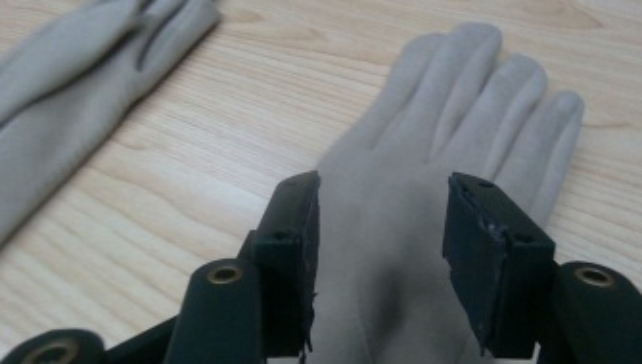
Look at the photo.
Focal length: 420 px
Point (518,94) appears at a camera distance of 17.5 centimeters.
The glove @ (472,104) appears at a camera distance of 17.6 centimeters.
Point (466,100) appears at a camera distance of 17.6 centimeters.
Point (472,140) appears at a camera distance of 16.4 centimeters.
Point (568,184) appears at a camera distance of 15.7 centimeters.
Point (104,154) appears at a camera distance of 18.5 centimeters.
